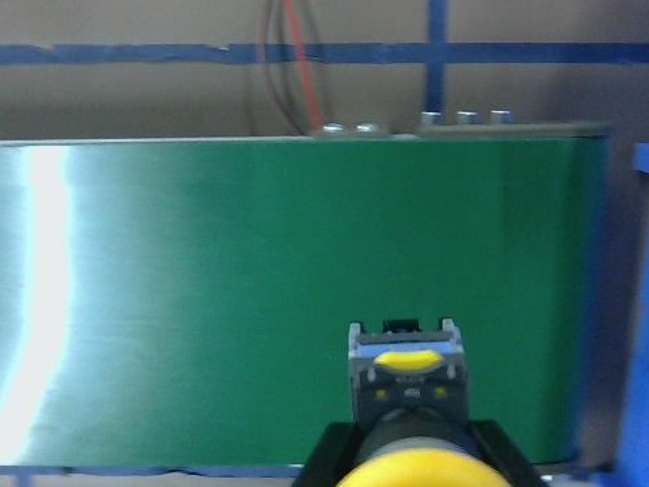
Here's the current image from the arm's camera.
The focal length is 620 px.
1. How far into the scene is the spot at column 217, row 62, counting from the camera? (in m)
About 0.318 m from the camera.
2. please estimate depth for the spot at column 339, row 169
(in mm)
258 mm or so.
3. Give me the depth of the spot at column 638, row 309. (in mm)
Around 329 mm.
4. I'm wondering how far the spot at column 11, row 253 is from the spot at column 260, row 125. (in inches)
It comes to 5.1 in.
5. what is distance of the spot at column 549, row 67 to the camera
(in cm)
Roughly 30.5 cm.
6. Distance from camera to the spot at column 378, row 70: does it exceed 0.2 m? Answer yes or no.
yes
